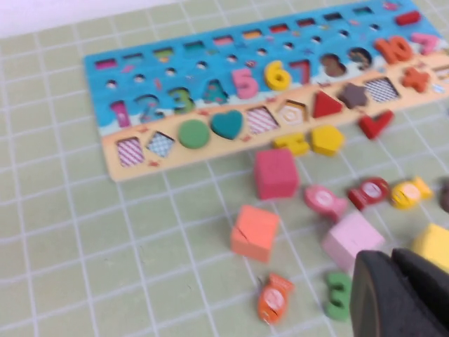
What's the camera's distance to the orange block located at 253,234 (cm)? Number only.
37.9

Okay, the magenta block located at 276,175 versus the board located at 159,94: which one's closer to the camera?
magenta block

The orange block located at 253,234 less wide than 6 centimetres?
Yes

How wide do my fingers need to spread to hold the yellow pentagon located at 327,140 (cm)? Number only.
3.6

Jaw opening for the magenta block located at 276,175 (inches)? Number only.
1.7

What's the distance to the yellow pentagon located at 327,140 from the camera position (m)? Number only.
0.472

